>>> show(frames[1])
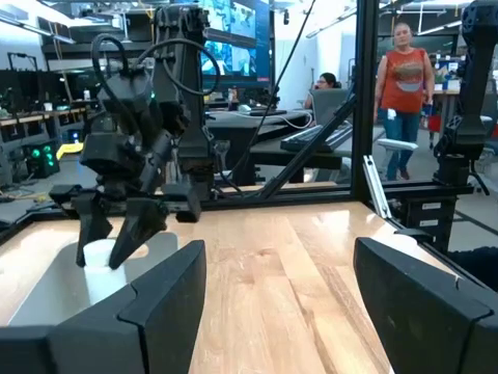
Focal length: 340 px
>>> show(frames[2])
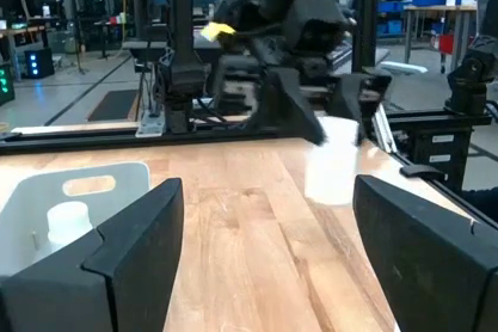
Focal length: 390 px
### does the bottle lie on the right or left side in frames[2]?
left

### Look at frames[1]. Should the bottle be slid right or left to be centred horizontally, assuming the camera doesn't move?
right

